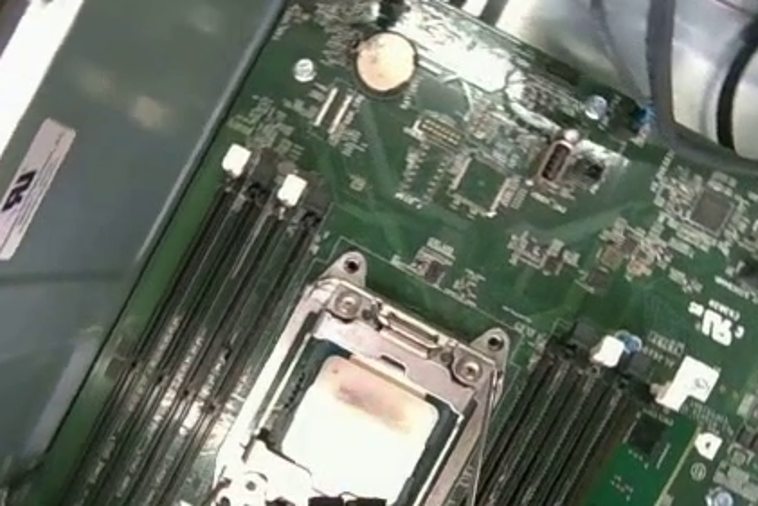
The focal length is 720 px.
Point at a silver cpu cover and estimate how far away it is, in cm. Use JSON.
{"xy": [368, 400], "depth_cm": 23.8}
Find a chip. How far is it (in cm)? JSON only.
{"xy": [712, 211], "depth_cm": 24.3}
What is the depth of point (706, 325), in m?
0.243
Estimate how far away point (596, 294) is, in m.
0.244
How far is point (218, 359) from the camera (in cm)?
24.7
